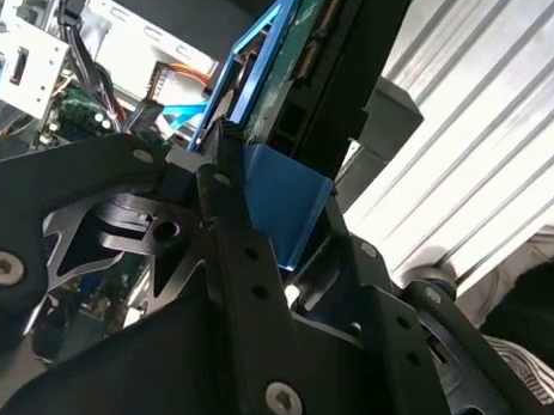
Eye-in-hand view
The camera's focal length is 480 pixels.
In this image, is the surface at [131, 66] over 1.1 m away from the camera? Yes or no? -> No.
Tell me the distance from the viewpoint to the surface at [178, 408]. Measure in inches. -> 2.5 in from the camera.
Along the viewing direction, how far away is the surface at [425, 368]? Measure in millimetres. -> I'd say 87 mm.
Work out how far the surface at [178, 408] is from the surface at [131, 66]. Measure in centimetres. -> Looks like 44.7 cm.
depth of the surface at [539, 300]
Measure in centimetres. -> Maybe 82.2 cm.
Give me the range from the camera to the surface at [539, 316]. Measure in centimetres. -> Looks like 80.3 cm.
